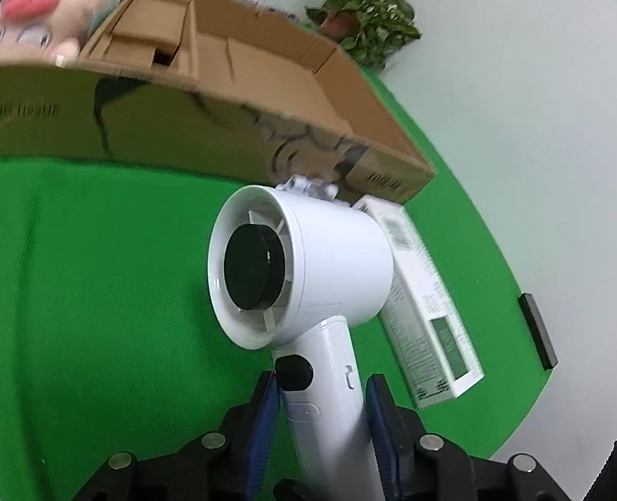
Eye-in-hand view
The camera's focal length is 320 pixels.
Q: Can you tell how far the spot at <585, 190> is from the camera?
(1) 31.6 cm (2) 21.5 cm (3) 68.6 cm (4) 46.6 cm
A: 4
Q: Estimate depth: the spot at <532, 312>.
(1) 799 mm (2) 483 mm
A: 2
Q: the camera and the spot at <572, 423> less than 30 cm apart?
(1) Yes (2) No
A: 2
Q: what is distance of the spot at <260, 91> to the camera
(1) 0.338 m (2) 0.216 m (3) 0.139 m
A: 1
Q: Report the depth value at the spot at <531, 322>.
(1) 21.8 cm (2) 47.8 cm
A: 2
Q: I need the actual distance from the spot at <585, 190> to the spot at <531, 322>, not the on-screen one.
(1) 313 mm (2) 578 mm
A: 1
